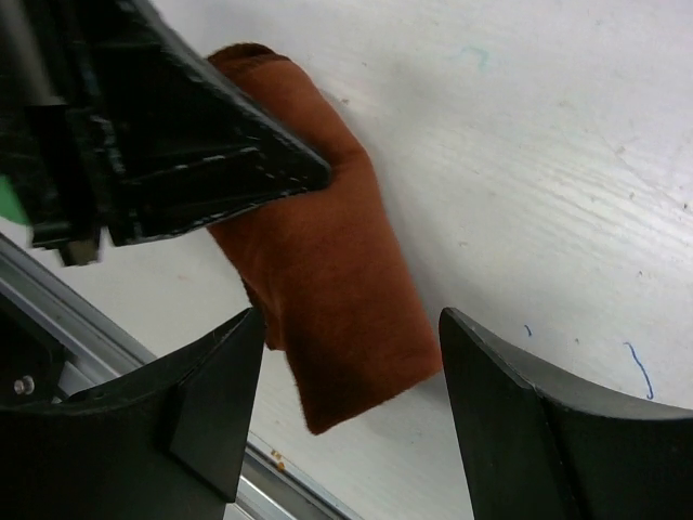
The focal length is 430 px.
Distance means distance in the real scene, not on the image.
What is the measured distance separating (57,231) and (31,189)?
1.4 centimetres

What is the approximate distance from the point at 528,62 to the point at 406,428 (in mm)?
177

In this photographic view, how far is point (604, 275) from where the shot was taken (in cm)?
17.4

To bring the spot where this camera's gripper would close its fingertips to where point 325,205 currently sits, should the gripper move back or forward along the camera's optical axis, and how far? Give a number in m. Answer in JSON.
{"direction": "forward", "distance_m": 0.023}

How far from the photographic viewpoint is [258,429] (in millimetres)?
241

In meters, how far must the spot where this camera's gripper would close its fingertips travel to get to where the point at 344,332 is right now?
0.016

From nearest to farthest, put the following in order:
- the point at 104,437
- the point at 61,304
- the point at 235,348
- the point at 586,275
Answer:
1. the point at 104,437
2. the point at 235,348
3. the point at 586,275
4. the point at 61,304

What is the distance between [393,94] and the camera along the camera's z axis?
0.207 m

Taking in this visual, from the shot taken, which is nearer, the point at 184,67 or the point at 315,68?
the point at 184,67

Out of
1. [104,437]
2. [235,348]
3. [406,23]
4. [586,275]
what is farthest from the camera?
[406,23]

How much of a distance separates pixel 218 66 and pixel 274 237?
0.077 m

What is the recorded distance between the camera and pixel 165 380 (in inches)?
3.28

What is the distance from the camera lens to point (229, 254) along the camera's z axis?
18.2 centimetres

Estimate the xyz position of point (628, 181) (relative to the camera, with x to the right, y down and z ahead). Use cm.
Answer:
(11.0, -3.4, 17.0)

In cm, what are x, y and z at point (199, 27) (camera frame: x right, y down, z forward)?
(-9.3, -14.3, 25.1)

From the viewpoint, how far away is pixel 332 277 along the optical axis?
16.7 centimetres

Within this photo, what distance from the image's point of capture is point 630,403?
0.070 metres

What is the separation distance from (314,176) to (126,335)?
0.636 feet

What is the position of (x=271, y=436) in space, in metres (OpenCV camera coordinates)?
(-0.047, 0.095, 0.238)

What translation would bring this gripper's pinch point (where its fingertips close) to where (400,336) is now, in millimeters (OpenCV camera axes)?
(19, 9, 15)

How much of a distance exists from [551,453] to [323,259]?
11.6 cm

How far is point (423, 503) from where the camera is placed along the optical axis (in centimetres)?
20.6

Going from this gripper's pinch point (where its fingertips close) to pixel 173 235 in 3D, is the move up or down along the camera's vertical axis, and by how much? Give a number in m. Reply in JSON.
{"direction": "up", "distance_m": 0.029}

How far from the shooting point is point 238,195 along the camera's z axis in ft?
0.533

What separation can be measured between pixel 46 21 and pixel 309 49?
0.143 m

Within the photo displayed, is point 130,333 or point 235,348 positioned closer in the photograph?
point 235,348

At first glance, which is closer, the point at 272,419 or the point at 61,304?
the point at 272,419
